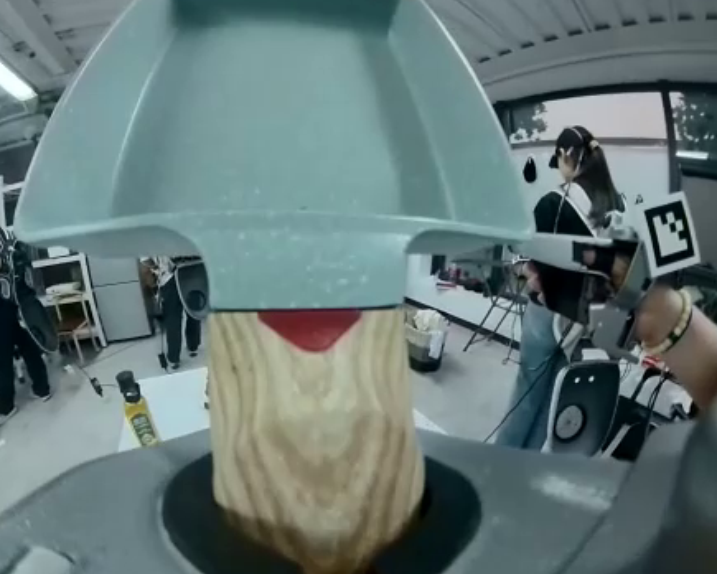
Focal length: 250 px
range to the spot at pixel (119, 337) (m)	2.0
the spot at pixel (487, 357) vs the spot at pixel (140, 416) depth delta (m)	2.1
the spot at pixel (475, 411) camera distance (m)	1.7
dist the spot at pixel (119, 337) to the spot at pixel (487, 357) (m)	4.0
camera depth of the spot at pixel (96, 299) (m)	1.8
